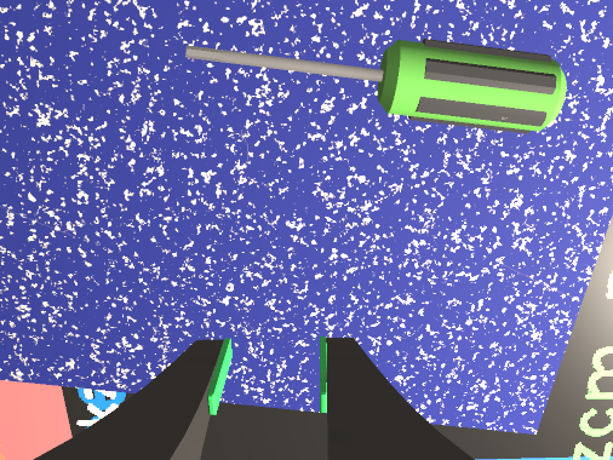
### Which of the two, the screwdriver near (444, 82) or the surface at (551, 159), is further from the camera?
surface at (551, 159)

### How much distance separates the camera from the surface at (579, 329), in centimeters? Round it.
20

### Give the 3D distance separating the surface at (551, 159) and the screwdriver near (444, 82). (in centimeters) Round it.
5

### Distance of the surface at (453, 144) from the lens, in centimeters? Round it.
17

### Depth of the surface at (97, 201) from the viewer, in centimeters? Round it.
18

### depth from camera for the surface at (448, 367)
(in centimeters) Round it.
20

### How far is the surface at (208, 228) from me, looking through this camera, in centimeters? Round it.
18

